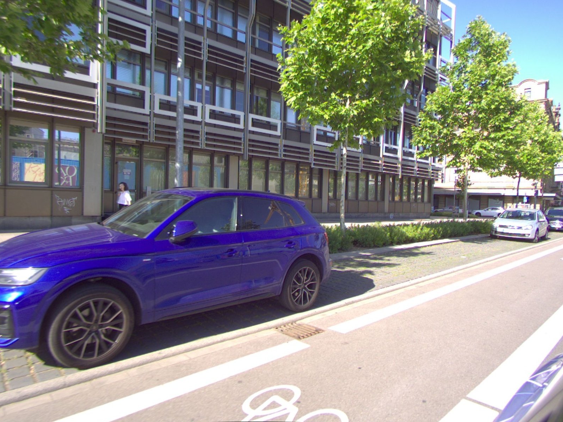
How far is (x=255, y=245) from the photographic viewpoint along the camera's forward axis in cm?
436

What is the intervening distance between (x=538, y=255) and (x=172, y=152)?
14961mm

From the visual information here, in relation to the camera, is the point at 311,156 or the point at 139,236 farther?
the point at 311,156

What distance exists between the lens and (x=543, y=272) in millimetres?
8594

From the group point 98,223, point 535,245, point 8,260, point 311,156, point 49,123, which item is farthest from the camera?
point 311,156

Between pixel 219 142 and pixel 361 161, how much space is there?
11.5 meters

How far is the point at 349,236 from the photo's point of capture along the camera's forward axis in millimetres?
10345

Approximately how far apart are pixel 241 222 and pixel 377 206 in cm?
2477

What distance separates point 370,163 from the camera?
25.0m

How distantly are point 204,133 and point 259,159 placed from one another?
4736 millimetres

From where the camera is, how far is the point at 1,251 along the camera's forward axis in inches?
123

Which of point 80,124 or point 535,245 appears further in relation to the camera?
point 535,245

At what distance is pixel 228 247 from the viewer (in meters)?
4.07

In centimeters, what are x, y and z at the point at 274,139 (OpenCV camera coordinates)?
(-39, -380, 1921)

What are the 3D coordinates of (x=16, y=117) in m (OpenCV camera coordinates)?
(-8.38, -2.85, 10.46)

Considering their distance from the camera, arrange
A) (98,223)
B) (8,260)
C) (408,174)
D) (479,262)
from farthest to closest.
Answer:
(408,174)
(479,262)
(98,223)
(8,260)

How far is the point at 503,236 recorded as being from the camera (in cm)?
1806

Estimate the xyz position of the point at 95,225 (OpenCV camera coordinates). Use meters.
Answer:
(-2.16, 0.16, 3.90)

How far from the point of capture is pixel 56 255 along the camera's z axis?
116 inches

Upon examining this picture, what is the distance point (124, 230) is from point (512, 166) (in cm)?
2839

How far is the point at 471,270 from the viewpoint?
8.64 m

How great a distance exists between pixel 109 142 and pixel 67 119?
3.42 metres

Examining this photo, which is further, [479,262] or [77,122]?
[77,122]
